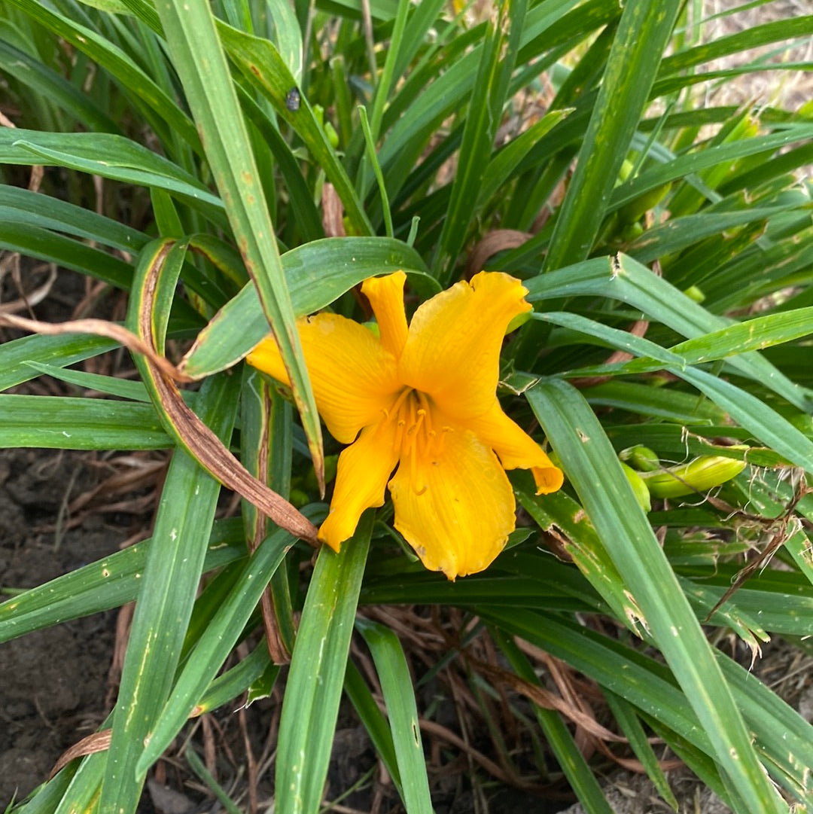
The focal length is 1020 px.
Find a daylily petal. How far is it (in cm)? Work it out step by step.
Pixel: (455, 505)
Edge pixels: (449, 431), (460, 575)
Span in the image = sqrt((460 - 449)^2 + (575 - 431)^2) = 144 px
True span ≈ 4.3 cm
Depth = focal length * true span / span in the image = 1020 * 4.3 / 144 = 30.5 cm
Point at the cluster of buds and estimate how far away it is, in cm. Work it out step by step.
Pixel: (675, 475)
Edge pixels: (626, 475), (744, 467)
Span in the image = sqrt((744 - 626)^2 + (475 - 467)^2) = 118 px
True span ≈ 3.4 cm
Depth = focal length * true span / span in the image = 1020 * 3.4 / 118 = 29.4 cm
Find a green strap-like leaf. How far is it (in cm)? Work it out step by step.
Pixel: (305, 289)
Edge pixels: (186, 360), (405, 245)
Span in the image = sqrt((405 - 186)^2 + (360 - 245)^2) = 247 px
True span ≈ 6.6 cm
Depth = focal length * true span / span in the image = 1020 * 6.6 / 247 = 27.3 cm
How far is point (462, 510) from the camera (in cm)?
29.8
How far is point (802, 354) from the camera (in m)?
0.369
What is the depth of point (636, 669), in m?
0.317
